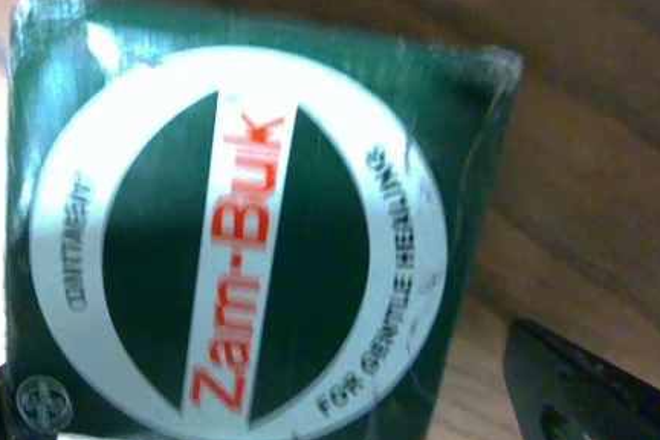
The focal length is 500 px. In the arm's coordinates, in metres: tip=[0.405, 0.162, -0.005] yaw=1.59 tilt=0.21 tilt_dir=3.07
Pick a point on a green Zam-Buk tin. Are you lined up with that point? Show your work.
Green Zam-Buk tin: pixel (254, 156)
Where the gripper would land: (267, 376)
Error right in the picture ~ -0.002 m
Error up in the picture ~ 0.045 m
Picture right, in the arm's axes = (cos(yaw), sin(yaw)) = (cos(1.59), sin(1.59)) = (-0.019, 1.000)
Picture up, in the arm's axes = (-sin(yaw), cos(yaw)) = (-1.000, -0.019)
Move = error right * picture right + error up * picture up = -0.002 * (-0.019, 1.000) + 0.045 * (-1.000, -0.019) = (-0.045, -0.003) m
Target = tip + move = (0.405, 0.162) + (-0.045, -0.003) = (0.360, 0.159) m
Distance to move = sqrt((-0.045)**2 + (-0.003)**2) = 0.045 m
Lined up (within 0.02 m)? 0.045 >= 0.02, so no
